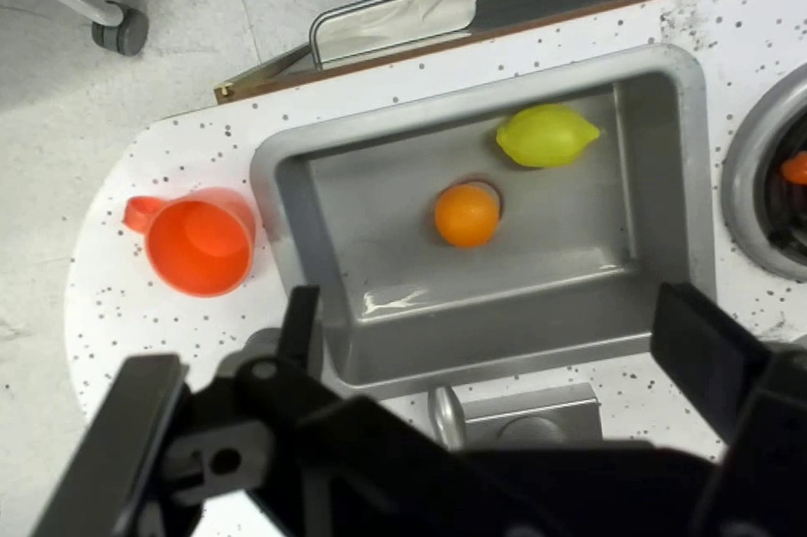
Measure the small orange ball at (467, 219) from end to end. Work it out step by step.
Physical span ≈ 4.0 cm
Endpoints: (467, 183), (467, 247)
Apparent span = 247 − 183 = 64 px
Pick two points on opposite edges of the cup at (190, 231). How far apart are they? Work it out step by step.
Physical span ≈ 5.7 cm
Endpoints: (186, 195), (198, 296)
Apparent span = √((198 − 186)² + (296 − 195)²) = 102 px
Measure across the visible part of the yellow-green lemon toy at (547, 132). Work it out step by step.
Physical span ≈ 4.3 cm
Endpoints: (517, 162), (572, 109)
Apparent span = √((572 − 517)² + (162 − 109)²) = 76 px
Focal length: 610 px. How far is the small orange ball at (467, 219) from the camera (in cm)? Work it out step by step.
Depth = focal length × physical span / apparent span = 610 × 4.0 / 64 = 38.1 cm
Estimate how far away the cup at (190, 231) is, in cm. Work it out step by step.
Depth = focal length × physical span / apparent span = 610 × 5.7 / 102 = 34.1 cm
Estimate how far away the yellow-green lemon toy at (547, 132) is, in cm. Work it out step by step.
Depth = focal length × physical span / apparent span = 610 × 4.3 / 76 = 34.5 cm
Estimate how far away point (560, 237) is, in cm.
40.4
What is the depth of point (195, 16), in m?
0.825
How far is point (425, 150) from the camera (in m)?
0.394
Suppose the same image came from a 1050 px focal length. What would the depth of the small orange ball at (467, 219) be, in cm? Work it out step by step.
Depth = focal length × physical span / apparent span = 1050 × 4.0 / 64 = 65.6 cm
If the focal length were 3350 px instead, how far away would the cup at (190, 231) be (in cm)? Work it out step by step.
Depth = focal length × physical span / apparent span = 3350 × 5.7 / 102 = 187.2 cm
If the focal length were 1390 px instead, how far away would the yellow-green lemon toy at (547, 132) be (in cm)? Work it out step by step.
Depth = focal length × physical span / apparent span = 1390 × 4.3 / 76 = 78.6 cm
